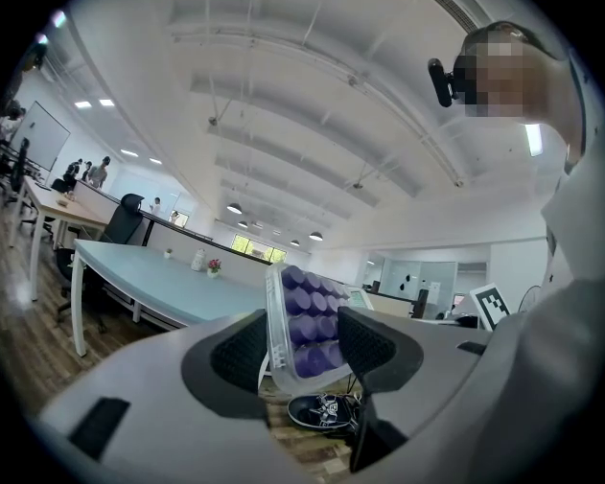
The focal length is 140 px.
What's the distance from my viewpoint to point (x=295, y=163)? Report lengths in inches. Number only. 140
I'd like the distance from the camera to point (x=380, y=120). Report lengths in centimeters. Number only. 180
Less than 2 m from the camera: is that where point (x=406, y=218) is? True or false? False
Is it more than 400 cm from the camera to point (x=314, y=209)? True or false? True
